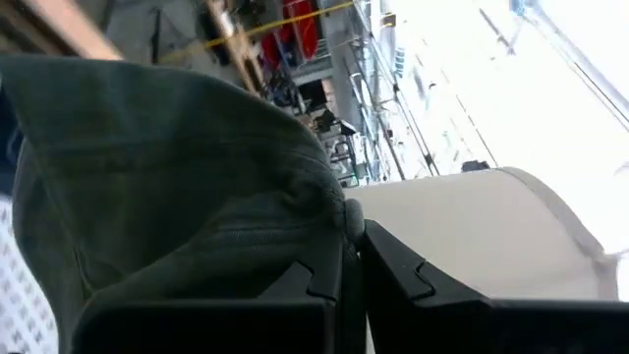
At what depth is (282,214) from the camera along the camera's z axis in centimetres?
11.5

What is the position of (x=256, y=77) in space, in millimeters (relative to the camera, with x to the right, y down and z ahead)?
(-495, -844, 2607)

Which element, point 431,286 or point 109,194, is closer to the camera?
point 431,286

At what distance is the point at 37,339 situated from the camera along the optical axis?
9.11 inches

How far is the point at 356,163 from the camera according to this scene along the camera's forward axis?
17.344 ft

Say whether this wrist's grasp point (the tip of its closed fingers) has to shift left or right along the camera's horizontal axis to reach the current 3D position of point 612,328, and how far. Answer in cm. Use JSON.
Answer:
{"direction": "right", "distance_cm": 2.2}

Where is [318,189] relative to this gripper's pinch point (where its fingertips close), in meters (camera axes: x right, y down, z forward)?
(-0.010, -0.015, 0.002)

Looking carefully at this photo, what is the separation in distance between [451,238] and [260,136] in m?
0.204

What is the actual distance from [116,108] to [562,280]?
1.031ft

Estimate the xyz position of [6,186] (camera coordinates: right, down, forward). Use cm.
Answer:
(-34.5, 0.7, 35.0)

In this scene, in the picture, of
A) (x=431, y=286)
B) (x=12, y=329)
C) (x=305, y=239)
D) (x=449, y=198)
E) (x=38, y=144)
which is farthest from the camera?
(x=449, y=198)

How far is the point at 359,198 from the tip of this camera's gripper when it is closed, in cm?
22.0

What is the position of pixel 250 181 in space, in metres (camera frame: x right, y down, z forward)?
(-0.027, 0.001, 0.130)

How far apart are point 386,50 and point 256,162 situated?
5429mm

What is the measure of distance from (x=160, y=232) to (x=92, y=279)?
0.118 ft

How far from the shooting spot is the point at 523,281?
0.787 feet

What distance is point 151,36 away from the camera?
264.1 cm

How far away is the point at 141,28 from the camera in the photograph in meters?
2.491

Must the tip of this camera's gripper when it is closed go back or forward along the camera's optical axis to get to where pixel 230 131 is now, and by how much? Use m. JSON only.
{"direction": "forward", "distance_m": 0.023}

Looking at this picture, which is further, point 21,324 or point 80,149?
point 21,324

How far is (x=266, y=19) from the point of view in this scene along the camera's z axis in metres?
2.771

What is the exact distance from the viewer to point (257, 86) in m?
2.612

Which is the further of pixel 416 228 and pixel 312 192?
pixel 416 228

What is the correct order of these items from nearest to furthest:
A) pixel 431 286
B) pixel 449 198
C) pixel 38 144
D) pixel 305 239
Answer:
pixel 431 286
pixel 305 239
pixel 38 144
pixel 449 198

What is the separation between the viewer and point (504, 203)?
0.285 metres

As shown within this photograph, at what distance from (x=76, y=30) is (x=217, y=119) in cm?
60.4

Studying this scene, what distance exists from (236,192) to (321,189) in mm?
41
